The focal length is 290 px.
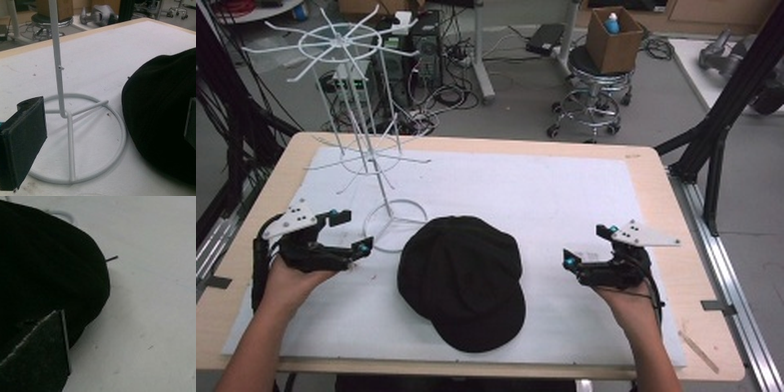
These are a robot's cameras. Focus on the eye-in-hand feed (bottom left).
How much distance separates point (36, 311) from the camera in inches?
7.87

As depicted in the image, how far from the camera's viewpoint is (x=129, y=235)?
37.2 cm

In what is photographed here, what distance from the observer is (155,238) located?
350 mm

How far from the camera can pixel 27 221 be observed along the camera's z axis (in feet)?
0.742

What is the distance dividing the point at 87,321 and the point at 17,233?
0.241 ft

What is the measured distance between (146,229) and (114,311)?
0.157m

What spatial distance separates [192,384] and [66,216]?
34.1cm

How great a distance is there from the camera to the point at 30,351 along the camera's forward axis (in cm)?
7.5

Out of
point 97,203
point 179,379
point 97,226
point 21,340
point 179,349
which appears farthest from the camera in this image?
point 97,203

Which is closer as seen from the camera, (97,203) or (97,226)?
(97,226)

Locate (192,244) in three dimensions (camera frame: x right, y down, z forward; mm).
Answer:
(109, -59, 323)

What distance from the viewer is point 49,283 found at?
0.668 feet

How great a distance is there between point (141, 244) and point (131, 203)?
0.133 meters

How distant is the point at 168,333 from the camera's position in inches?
8.87

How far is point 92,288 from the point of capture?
8.38 inches

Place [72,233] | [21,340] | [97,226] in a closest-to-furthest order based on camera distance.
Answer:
1. [21,340]
2. [72,233]
3. [97,226]

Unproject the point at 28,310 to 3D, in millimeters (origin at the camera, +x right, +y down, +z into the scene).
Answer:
(-42, 11, 200)

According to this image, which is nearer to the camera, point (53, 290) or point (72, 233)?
point (53, 290)

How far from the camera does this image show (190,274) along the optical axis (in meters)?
0.279

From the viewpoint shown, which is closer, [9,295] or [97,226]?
[9,295]

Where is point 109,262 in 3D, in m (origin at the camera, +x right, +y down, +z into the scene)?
(0.014, -0.034, 0.328)

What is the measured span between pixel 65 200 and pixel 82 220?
0.098 meters
